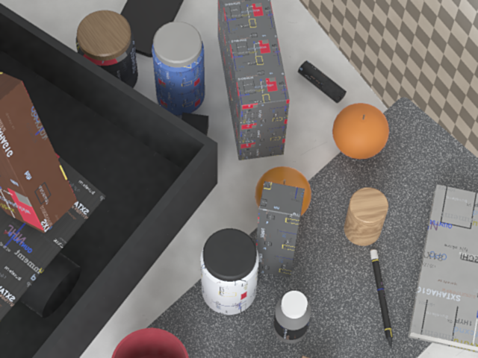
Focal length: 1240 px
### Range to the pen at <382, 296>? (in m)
approximately 1.55 meters

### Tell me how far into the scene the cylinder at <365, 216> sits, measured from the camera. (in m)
approximately 1.52 meters

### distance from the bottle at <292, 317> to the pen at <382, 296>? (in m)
approximately 0.15 meters

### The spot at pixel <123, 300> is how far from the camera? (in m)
approximately 1.55 meters

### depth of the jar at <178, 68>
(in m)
approximately 1.55 meters

